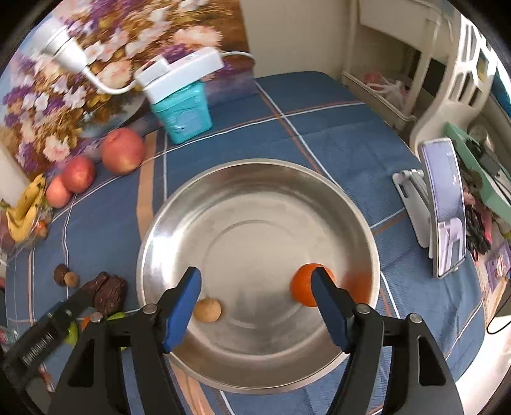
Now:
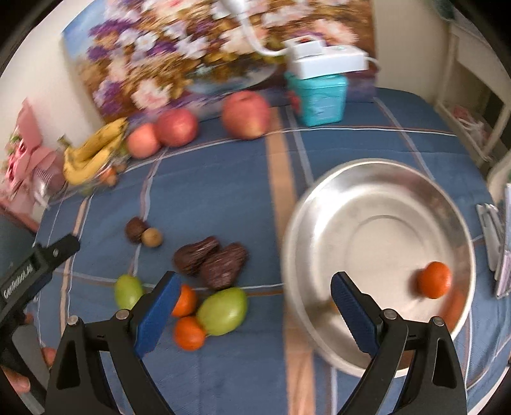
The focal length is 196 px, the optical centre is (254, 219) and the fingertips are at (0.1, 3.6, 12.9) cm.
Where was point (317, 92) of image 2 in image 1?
[172, 110]
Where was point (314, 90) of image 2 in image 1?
[169, 109]
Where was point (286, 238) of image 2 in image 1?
[137, 268]
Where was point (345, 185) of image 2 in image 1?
[193, 201]
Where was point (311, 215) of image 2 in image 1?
[160, 241]
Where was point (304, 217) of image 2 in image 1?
[151, 244]
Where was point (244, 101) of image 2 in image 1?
[114, 141]
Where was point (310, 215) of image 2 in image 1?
[158, 241]
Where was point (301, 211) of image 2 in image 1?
[148, 240]
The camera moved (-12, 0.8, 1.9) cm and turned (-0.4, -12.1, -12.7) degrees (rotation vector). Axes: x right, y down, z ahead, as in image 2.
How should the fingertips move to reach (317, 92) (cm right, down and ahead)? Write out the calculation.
Same point in image 1: (172, 110)
Lens distortion: too large to triangulate
Depth by eye ~ 22.3 cm
Right of the camera ~ 8.8 cm
Down from the camera ~ -17.8 cm
From the fingertips = (right, down, depth) - fingertips = (8.8, -17.8, 22.3) - (0.1, 3.6, 12.9) = (8.7, -21.4, 9.4) cm
If I closed now, would that point be between the fingertips? no
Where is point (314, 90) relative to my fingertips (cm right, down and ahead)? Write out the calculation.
Same point in image 1: (169, 109)
Lens distortion: too large to triangulate
Depth by eye ~ 21.9 cm
Right of the camera ~ 8.3 cm
Down from the camera ~ -17.8 cm
From the fingertips = (right, down, depth) - fingertips = (8.3, -17.8, 21.9) - (0.1, 3.6, 12.9) = (8.2, -21.4, 9.0) cm
If I closed now, would that point be between the fingertips? no
